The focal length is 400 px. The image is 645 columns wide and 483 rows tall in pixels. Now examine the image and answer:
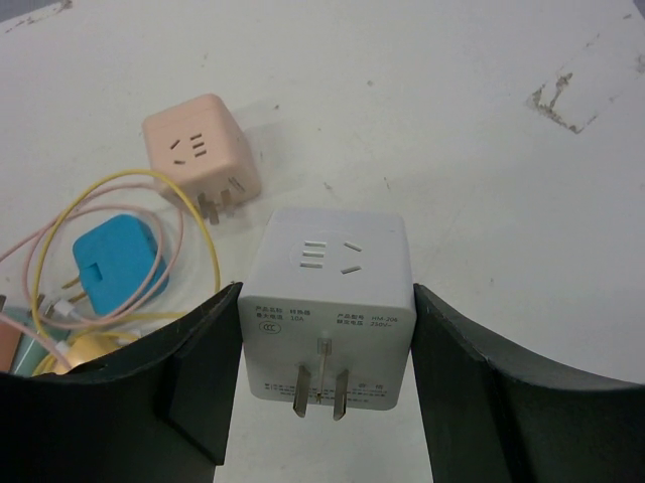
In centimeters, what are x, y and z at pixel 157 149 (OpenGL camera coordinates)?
(-11.0, 6.2, -25.0)

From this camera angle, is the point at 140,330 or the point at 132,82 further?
the point at 132,82

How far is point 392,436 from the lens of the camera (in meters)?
0.247

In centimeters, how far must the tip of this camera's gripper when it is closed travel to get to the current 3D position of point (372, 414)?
13.7

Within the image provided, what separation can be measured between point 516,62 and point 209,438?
323mm

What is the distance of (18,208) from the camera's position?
0.317 m

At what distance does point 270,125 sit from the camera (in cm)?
30.9

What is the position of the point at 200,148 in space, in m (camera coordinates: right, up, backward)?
(-0.081, 0.062, -0.246)

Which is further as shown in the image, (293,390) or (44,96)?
(44,96)

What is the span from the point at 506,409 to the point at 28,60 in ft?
1.513

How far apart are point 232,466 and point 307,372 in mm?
152

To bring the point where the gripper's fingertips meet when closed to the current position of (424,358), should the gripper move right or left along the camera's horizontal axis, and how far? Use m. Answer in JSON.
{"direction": "right", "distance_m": 0.030}

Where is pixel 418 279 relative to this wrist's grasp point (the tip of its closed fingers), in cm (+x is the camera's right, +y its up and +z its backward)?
(6.1, -0.3, -11.9)

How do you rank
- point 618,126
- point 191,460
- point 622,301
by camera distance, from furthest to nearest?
point 618,126
point 622,301
point 191,460

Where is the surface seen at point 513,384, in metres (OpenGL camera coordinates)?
(0.028, -0.021, -0.060)

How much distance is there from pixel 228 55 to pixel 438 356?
317 mm

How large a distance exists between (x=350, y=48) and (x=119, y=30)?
0.210m

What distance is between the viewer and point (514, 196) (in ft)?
0.899

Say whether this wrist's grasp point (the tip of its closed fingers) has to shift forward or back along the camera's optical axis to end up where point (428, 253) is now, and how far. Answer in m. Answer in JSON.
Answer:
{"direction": "forward", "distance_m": 0.122}

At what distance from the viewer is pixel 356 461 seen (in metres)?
0.245

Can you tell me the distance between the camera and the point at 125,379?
0.213 feet

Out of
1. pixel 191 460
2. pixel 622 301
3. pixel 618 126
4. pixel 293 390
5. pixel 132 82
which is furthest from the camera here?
pixel 132 82

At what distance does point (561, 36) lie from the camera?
0.300m

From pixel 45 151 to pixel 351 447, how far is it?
0.335 m

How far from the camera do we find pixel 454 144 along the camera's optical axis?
288mm

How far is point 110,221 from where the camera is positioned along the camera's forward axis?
0.287 metres
